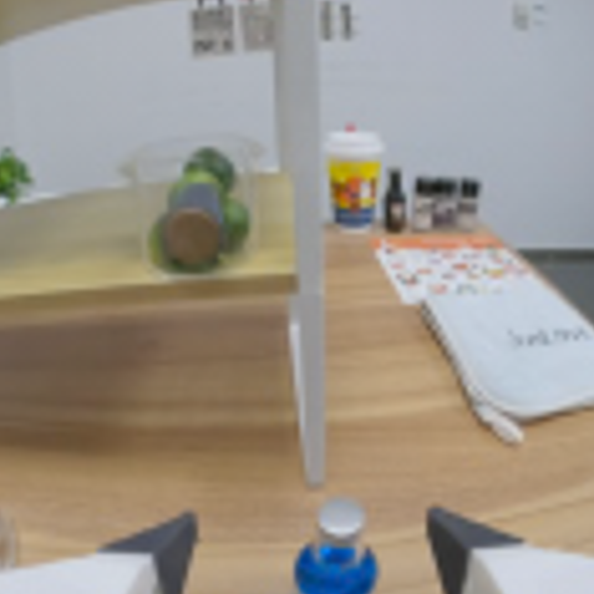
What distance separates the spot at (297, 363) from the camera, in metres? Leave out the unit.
0.391
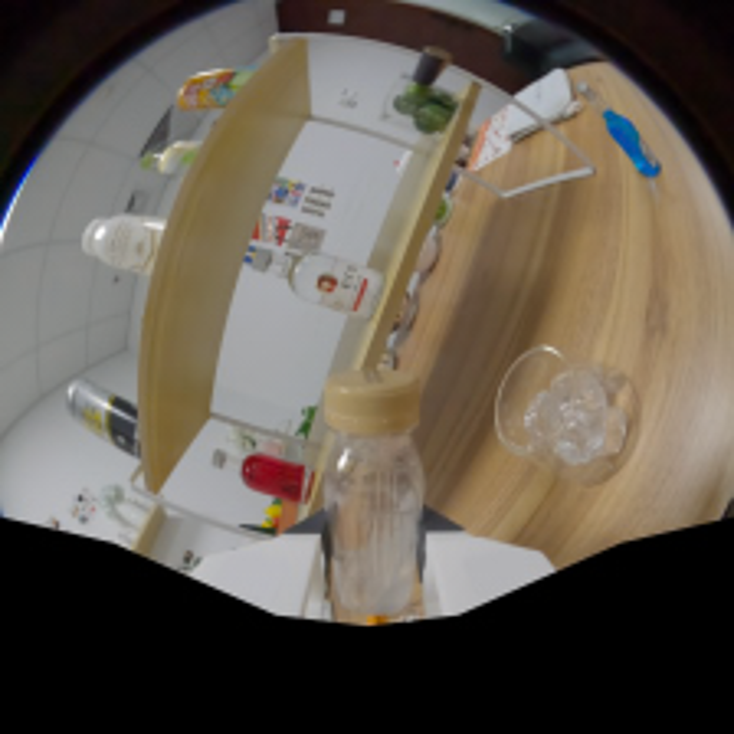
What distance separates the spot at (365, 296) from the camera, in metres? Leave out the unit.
0.196
